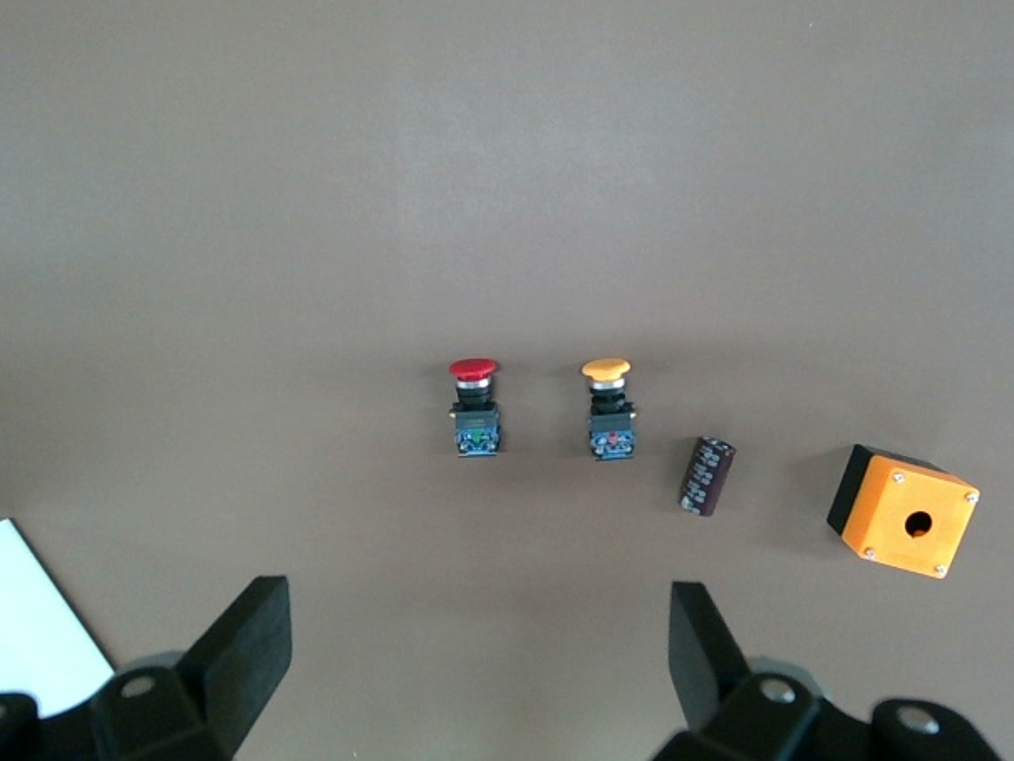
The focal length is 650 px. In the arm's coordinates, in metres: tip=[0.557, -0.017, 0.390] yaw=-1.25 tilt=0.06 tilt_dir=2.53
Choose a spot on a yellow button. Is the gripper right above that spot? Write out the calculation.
Yellow button: at (600, 371)
Going straight down, the gripper lands at: (532, 363)
Error right in the picture: about 0.056 m
Error up in the picture: about -0.003 m
Picture right, in the arm's axes = (cos(yaw), sin(yaw)) = (cos(-1.25), sin(-1.25)) = (0.315, -0.949)
Picture up, in the arm's axes = (-sin(yaw), cos(yaw)) = (0.949, 0.315)
Move = error right * picture right + error up * picture up = 0.056 * (0.315, -0.949) + (-0.003) * (0.949, 0.315) = (0.015, -0.054) m
Goal = tip + move = (0.557, -0.017) + (0.015, -0.054) = (0.572, -0.071) m
Length of the move = sqrt(0.015^2 + (-0.054)^2) = 0.056 m
Lined up (within 0.02 m)? 0.056 >= 0.02, so no
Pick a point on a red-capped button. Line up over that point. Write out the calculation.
Red-capped button: at (470, 367)
Going straight down, the gripper lands at: (532, 363)
Error right in the picture: about -0.050 m
Error up in the picture: about 0.000 m
Picture right, in the arm's axes = (cos(yaw), sin(yaw)) = (cos(-1.25), sin(-1.25)) = (0.315, -0.949)
Picture up, in the arm's axes = (-sin(yaw), cos(yaw)) = (0.949, 0.315)
Move = error right * picture right + error up * picture up = -0.050 * (0.315, -0.949) + 0.000 * (0.949, 0.315) = (-0.016, 0.047) m
Goal = tip + move = (0.557, -0.017) + (-0.016, 0.047) = (0.541, 0.030) m
Length of the move = sqrt((-0.016)^2 + 0.047^2) = 0.050 m
Lined up already (within 0.02 m)? 0.050 >= 0.02, so no
